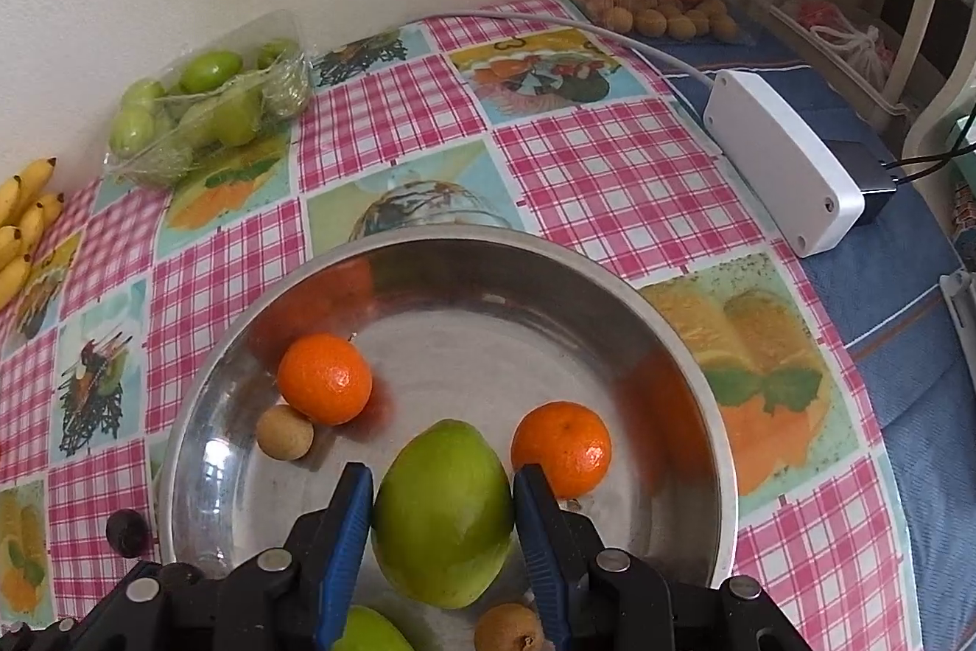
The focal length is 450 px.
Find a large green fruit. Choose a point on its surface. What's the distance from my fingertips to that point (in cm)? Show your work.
Where the fingertips would meet: at (441, 479), depth ≈ 12.9 cm
Large green fruit: at (443, 516), depth ≈ 11.1 cm
Ahead = object depth − fingertip depth = 11.1 − 12.9 = -1.8 cm
Right of the fingertips ≈ 0.0 cm
Down from the fingertips ≈ 0.5 cm
Straight-line distance = √(ahead² + right² + down²) = √((-1.8)² + 0.0² + 0.5²) = 1.9 cm
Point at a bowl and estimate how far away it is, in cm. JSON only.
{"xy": [472, 323], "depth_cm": 20.4}
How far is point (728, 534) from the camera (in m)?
0.12
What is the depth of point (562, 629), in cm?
6.7
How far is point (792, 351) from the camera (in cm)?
16.9
